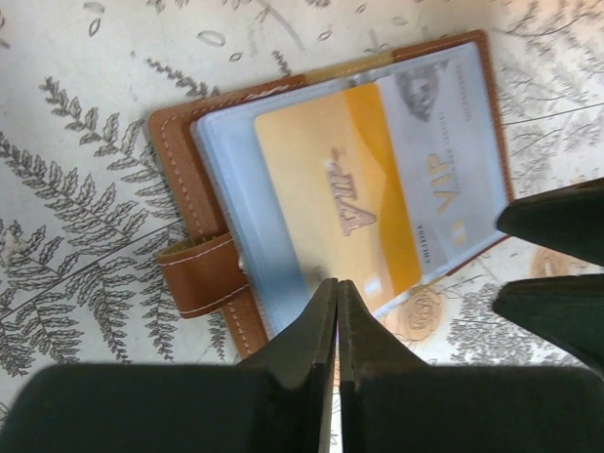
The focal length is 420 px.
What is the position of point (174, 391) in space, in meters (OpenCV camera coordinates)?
(-0.010, 0.013, 0.033)

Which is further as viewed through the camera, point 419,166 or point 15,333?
point 419,166

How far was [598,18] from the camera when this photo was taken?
239mm

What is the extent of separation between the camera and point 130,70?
133 mm

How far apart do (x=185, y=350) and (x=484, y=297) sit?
15.3 cm

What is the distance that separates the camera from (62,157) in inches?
5.04

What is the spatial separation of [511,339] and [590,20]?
197 mm

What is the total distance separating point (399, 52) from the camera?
172mm

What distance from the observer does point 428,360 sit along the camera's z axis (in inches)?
7.94

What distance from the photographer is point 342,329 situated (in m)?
0.10

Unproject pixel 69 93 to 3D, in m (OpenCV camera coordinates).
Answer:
(-0.066, -0.038, 0.127)

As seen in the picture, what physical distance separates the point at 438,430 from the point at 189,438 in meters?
0.02

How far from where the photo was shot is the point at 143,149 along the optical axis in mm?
137

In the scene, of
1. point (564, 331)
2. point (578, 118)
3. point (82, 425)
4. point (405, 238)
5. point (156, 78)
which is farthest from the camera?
point (578, 118)

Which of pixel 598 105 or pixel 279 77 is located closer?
pixel 279 77

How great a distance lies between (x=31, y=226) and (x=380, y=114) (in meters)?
0.12

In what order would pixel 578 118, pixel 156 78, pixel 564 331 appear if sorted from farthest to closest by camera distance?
pixel 578 118
pixel 156 78
pixel 564 331

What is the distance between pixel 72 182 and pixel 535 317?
0.14 m

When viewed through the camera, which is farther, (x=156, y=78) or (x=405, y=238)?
(x=405, y=238)

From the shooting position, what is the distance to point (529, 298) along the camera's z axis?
114mm

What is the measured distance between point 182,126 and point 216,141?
13 millimetres

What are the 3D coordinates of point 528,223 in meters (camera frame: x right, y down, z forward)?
(0.083, -0.001, 0.145)

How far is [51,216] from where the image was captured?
128 mm
